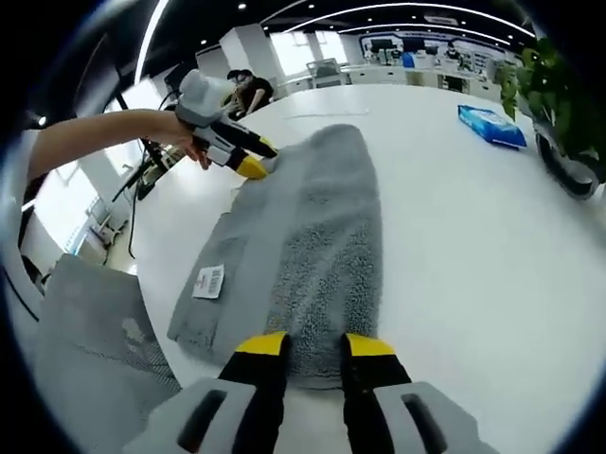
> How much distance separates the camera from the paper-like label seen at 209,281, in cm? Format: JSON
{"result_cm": 17}
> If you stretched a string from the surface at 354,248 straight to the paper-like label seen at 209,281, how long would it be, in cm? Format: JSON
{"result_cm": 14}
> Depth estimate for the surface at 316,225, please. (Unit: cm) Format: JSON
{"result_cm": 16}
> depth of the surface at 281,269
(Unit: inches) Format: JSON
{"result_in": 6}
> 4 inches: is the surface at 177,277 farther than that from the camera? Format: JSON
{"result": true}
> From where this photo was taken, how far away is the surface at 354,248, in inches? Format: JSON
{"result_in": 5}
